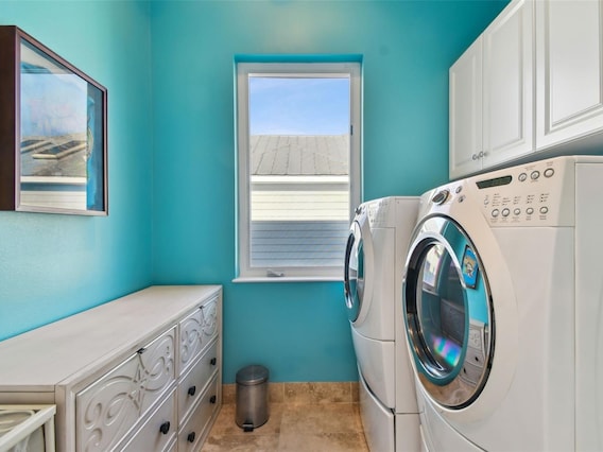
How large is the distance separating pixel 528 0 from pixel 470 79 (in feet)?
1.45

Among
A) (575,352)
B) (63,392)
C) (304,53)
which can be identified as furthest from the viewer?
(304,53)

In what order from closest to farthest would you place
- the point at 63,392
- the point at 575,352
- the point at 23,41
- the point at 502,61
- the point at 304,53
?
the point at 575,352, the point at 63,392, the point at 23,41, the point at 502,61, the point at 304,53

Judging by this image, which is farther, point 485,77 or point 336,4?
point 336,4

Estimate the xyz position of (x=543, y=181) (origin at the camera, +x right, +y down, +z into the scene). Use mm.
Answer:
(508, -92, 576)

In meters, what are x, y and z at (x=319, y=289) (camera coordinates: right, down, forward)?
(0.12, 0.42, 1.90)

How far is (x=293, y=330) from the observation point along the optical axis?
75.2 inches

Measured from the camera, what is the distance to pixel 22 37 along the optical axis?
1022 millimetres

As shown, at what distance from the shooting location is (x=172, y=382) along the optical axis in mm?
1225

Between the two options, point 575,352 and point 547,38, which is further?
point 547,38

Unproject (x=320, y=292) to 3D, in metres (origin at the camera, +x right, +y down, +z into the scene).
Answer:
(0.13, 0.44, 1.90)

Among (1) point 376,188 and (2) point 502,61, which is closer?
(2) point 502,61

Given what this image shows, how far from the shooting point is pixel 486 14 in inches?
72.3

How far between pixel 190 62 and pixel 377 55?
1.23 meters

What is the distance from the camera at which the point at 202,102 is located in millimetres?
1923

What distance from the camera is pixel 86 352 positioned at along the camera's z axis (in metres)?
0.86

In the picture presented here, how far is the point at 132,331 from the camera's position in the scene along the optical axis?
1.03 metres

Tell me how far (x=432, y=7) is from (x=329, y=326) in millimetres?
2205

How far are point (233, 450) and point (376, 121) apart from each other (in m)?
2.09

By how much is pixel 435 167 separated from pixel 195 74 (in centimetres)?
170

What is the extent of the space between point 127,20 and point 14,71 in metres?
0.97

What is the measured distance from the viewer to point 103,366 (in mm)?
812

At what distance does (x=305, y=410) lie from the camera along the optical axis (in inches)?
72.0
